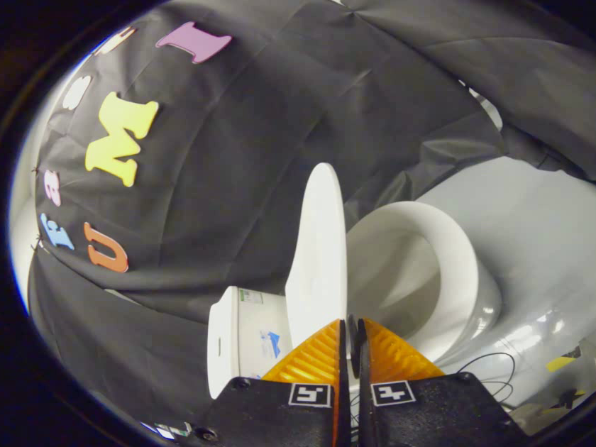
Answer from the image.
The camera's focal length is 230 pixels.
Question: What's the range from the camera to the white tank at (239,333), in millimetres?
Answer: 458

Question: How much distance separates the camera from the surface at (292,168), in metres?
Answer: 0.88

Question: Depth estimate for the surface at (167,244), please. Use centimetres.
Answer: 98

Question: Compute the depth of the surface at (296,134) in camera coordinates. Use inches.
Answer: 31

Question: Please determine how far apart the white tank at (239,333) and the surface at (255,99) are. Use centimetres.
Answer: 80

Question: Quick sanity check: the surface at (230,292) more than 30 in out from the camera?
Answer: no

